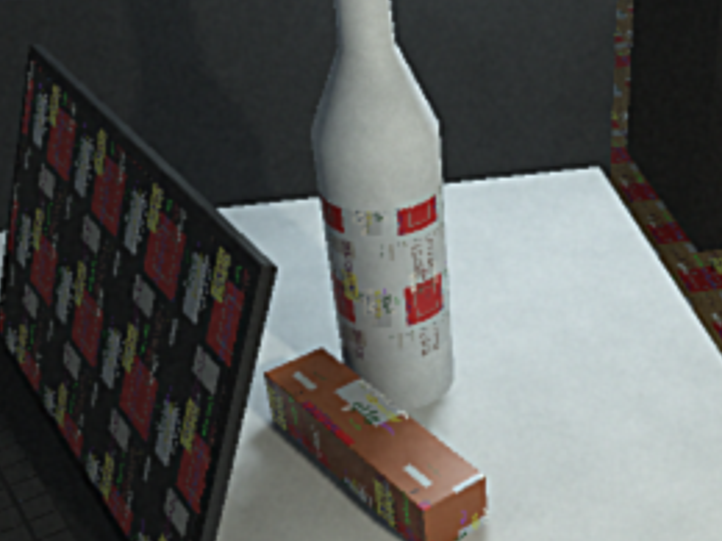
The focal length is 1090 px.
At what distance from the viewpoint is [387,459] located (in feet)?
2.102

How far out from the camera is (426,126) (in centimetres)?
66.0

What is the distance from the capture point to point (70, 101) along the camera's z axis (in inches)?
27.97

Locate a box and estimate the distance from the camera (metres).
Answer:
(379, 450), 0.648 metres

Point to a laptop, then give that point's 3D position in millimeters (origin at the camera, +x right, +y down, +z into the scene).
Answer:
(15,423), at (-219, 101, 752)

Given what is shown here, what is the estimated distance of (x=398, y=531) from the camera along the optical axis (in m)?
0.640

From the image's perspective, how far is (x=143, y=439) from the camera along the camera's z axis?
61.7cm

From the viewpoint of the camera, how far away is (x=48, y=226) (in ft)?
2.442

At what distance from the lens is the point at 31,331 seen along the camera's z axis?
0.772 meters

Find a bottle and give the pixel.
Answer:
(381, 190)

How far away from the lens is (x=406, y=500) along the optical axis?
2.013ft
